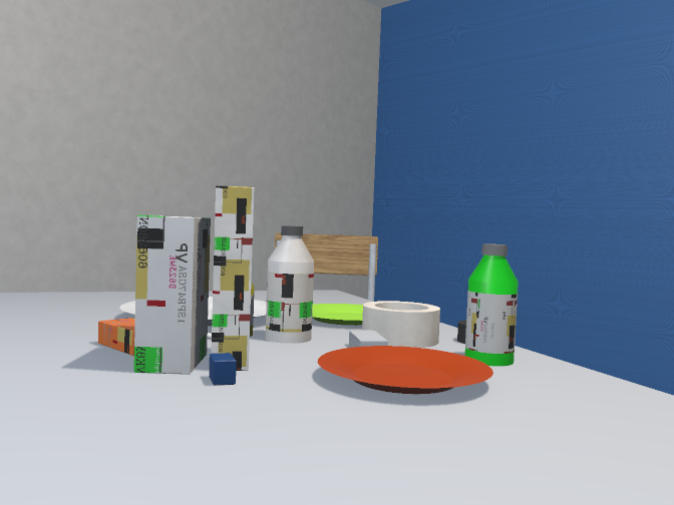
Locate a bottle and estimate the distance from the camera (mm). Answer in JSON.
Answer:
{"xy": [491, 309], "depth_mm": 702}

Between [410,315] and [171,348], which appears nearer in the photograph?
[171,348]

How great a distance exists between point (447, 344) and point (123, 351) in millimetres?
425

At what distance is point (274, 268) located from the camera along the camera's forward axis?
792 millimetres

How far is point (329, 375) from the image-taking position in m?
0.633

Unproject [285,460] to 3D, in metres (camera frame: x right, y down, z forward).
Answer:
(-0.035, 0.141, 0.403)

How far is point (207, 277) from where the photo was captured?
2.254 feet

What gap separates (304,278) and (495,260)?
0.249 m

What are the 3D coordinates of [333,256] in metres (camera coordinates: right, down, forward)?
(-0.014, 0.015, 2.422)

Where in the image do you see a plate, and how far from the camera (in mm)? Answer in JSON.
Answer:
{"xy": [405, 369], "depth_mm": 656}

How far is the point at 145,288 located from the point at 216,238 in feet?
0.285

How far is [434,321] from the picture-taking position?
31.82 inches

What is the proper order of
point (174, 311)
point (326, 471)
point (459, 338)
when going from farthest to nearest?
1. point (459, 338)
2. point (174, 311)
3. point (326, 471)

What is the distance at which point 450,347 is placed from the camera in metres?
0.806

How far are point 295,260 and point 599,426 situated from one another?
1.380ft

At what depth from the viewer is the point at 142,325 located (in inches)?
24.01

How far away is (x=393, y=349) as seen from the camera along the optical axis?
709 mm

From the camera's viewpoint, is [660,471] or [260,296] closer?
[660,471]

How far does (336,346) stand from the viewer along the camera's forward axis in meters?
0.783
